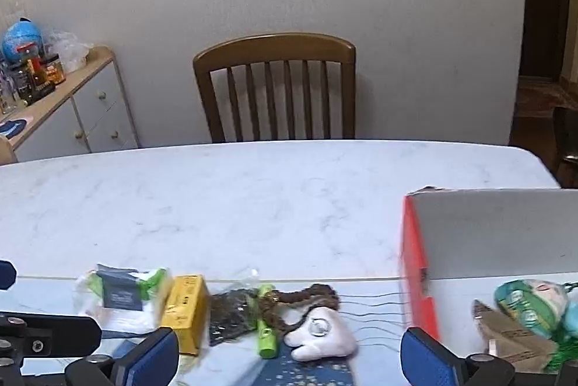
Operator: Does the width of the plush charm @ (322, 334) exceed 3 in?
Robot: no
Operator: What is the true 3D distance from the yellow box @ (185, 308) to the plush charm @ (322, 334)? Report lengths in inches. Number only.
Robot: 5.1
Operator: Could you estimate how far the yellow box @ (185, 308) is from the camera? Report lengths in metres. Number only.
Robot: 0.399
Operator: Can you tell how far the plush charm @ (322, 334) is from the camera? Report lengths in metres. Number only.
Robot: 0.371
